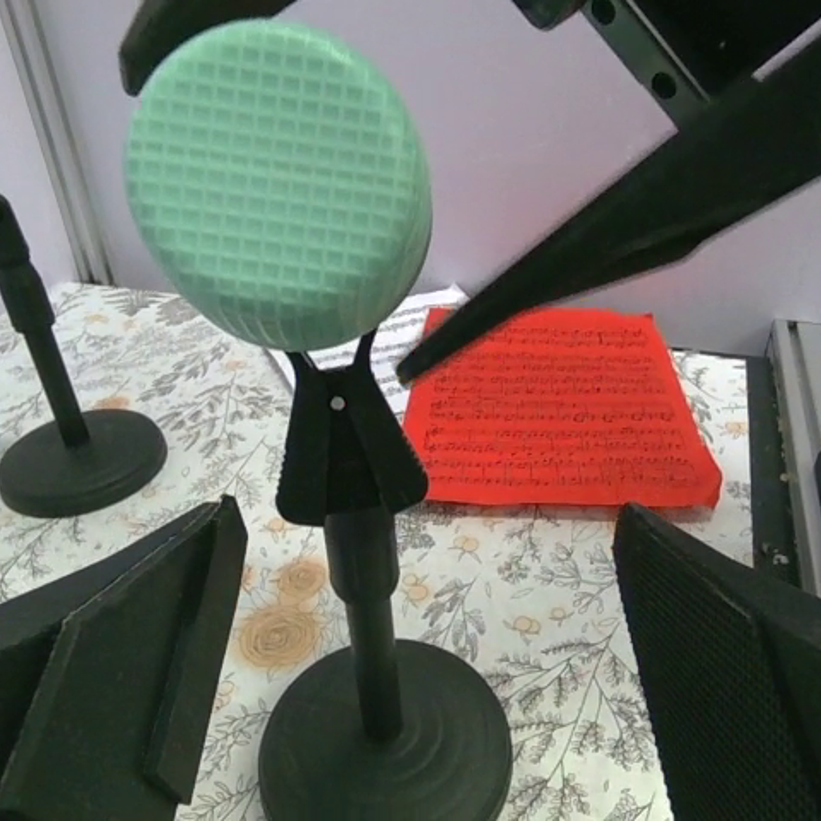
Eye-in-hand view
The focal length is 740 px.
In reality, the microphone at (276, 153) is 0.040 m wide.
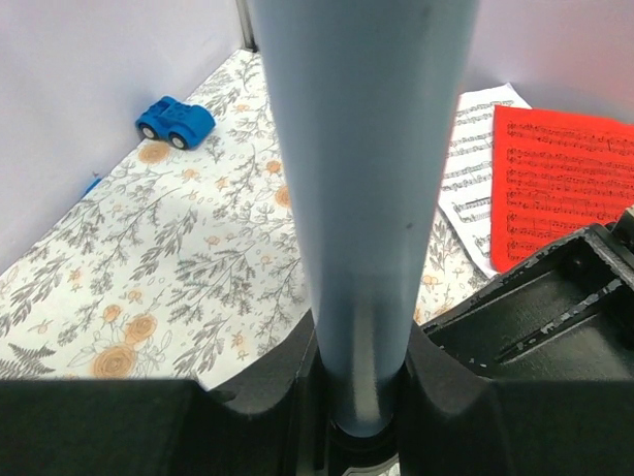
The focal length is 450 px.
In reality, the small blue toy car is 0.051 m wide.
